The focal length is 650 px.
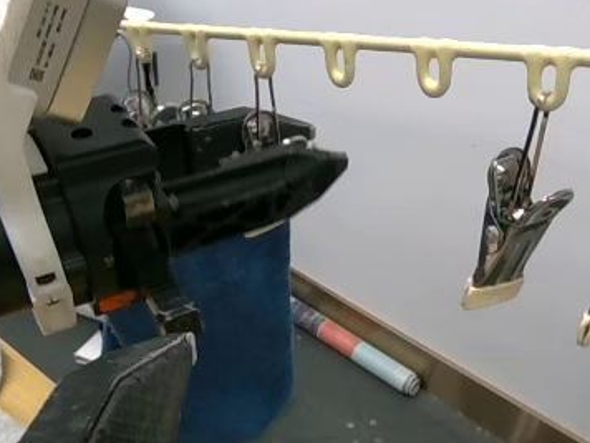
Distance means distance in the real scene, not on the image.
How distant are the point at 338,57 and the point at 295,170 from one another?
40mm

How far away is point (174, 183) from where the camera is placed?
201 millimetres

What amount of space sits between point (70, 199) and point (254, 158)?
0.203 ft

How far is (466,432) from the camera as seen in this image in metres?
1.114

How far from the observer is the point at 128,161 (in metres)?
0.189

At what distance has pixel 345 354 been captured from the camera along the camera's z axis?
127.5 cm

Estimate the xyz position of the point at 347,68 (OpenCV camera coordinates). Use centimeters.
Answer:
(1.6, -4.6, 20.2)

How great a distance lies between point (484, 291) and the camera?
0.186 meters

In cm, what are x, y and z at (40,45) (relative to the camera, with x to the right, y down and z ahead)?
(-5.6, -3.9, 15.5)

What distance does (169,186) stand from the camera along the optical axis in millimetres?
206

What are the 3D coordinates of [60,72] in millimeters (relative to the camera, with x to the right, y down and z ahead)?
(-54, -34, 162)

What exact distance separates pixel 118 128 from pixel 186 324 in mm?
59

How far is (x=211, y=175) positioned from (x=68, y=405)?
0.459ft

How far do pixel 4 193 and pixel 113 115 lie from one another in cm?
4.1

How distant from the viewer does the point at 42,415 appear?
75 mm

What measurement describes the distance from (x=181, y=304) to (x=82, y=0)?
0.087 metres

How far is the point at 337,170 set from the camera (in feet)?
0.757

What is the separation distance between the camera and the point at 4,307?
18.9cm
